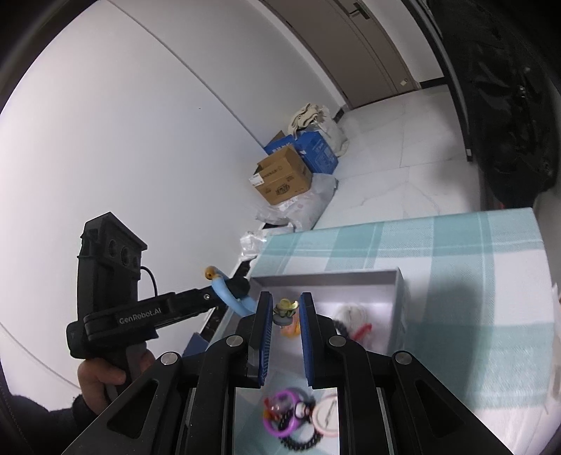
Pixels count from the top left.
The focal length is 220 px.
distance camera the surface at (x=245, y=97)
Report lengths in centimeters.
Depth: 127.5 cm.
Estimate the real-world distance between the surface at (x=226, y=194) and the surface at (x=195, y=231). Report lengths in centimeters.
The distance is about 27.2 cm.
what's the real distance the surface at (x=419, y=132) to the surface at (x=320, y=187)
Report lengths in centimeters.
roughly 77.8 cm
